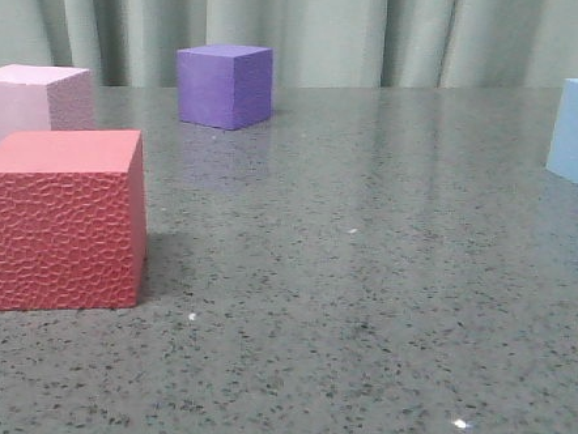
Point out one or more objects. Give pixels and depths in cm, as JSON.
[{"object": "red textured foam cube", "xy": [62, 215], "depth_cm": 25.0}, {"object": "pink foam cube", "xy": [18, 98], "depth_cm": 41.0}, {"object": "grey curtain backdrop", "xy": [332, 9], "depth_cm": 67.6}, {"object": "dark purple foam cube", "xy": [229, 88], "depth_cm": 51.8}]
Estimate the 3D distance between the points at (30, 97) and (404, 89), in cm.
44.0
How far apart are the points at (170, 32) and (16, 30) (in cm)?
16.7
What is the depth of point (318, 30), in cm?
69.4
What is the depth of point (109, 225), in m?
0.25
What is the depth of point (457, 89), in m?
0.70
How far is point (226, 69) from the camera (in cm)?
51.2
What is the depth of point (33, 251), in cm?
25.5
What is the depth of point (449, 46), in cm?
68.8
